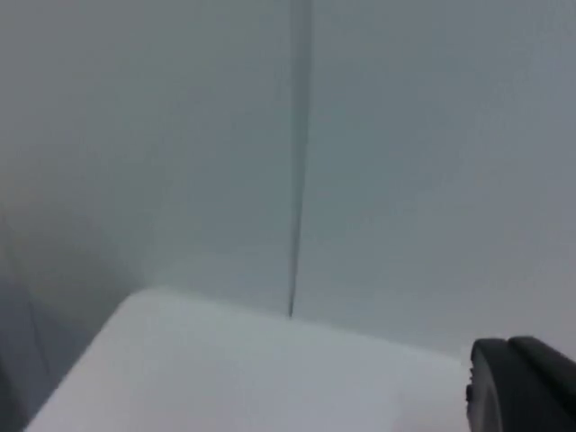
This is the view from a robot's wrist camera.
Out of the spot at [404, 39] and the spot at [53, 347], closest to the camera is the spot at [404, 39].
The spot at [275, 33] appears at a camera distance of 487 mm.
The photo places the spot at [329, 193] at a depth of 577 mm.
